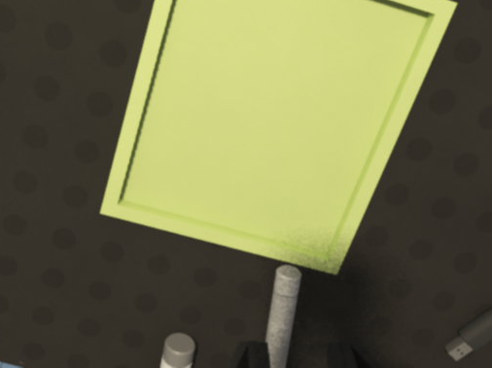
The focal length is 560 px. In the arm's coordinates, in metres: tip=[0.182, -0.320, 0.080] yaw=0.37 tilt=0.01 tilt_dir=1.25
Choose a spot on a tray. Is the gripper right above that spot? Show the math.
Tray: at (267, 96)
Spot straight below the gripper: (250, 116)
Error right in the picture ~ 0.009 m
Error up in the picture ~ 0.009 m
Picture right, in the arm's axes = (cos(yaw), sin(yaw)) = (cos(0.37), sin(0.37)) = (0.932, 0.362)
Picture up, in the arm's axes = (-sin(yaw), cos(yaw)) = (-0.362, 0.932)
Move = error right * picture right + error up * picture up = 0.009 * (0.932, 0.362) + 0.009 * (-0.362, 0.932) = (0.005, 0.012) m
Goal = tip + move = (0.182, -0.320) + (0.005, 0.012) = (0.187, -0.308) m
Length of the move = sqrt(0.005**2 + 0.012**2) = 0.013 m
Lined up (within 0.02 m)? 0.013 < 0.02, so yes
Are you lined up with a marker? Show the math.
Marker: at (282, 314)
Spot straight below the gripper: (250, 116)
Error right in the picture ~ 0.017 m
Error up in the picture ~ -0.112 m
Picture right, in the arm's axes = (cos(yaw), sin(yaw)) = (cos(0.37), sin(0.37)) = (0.932, 0.362)
Picture up, in the arm's axes = (-sin(yaw), cos(yaw)) = (-0.362, 0.932)
Move = error right * picture right + error up * picture up = 0.017 * (0.932, 0.362) + (-0.112) * (-0.362, 0.932) = (0.056, -0.098) m
Goal = tip + move = (0.182, -0.320) + (0.056, -0.098) = (0.238, -0.418) m
Length of the move = sqrt(0.056**2 + (-0.098)**2) = 0.113 m
Lined up (within 0.02 m)? 0.113 >= 0.02, so no
